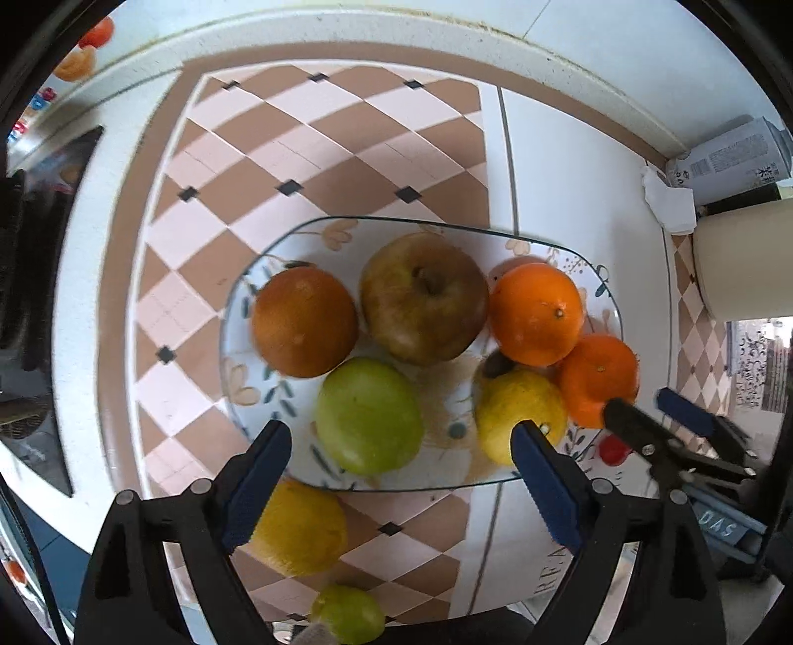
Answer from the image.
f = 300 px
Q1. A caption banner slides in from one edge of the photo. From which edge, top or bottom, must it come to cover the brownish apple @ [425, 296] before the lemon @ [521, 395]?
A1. top

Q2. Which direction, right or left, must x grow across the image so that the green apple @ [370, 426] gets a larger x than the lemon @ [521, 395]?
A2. left

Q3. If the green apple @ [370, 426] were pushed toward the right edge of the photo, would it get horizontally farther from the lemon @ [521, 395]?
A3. no

